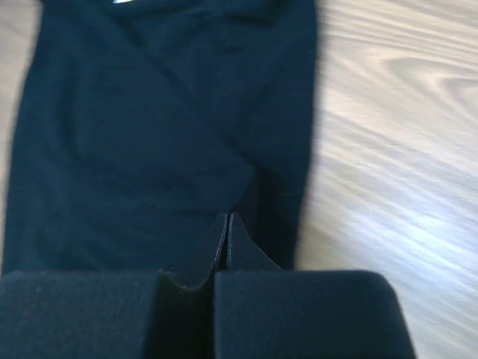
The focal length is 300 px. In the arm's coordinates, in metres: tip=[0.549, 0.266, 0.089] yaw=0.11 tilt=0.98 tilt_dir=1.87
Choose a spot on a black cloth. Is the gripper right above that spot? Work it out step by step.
Black cloth: pixel (161, 106)
Spot straight below the gripper: (257, 215)
Error right in the picture ≈ -0.077 m
Error up in the picture ≈ 0.086 m
Picture right, in the arm's axes = (cos(yaw), sin(yaw)) = (cos(0.11), sin(0.11)) = (0.994, 0.110)
Picture up, in the arm's axes = (-sin(yaw), cos(yaw)) = (-0.110, 0.994)
Move = error right · picture right + error up · picture up = -0.077 · (0.994, 0.110) + 0.086 · (-0.110, 0.994) = (-0.086, 0.077) m
Target = tip + move = (0.549, 0.266) + (-0.086, 0.077) = (0.463, 0.343) m
Length of the move = √((-0.086)² + 0.077²) = 0.115 m
Lined up (within 0.02 m)? 0.115 ≥ 0.02, so no
